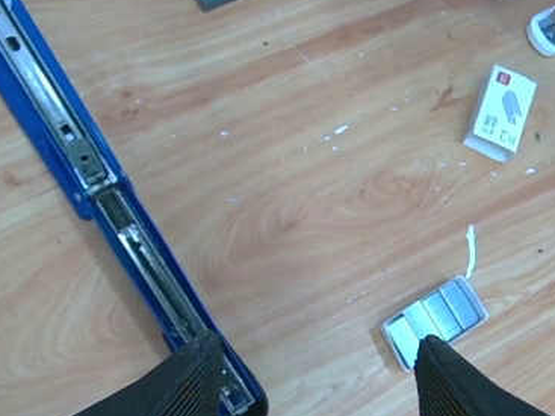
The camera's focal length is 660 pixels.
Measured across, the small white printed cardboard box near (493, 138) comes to 31 millimetres.
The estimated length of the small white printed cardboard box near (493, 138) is 57 millimetres.
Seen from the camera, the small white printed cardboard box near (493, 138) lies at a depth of 396 millimetres.
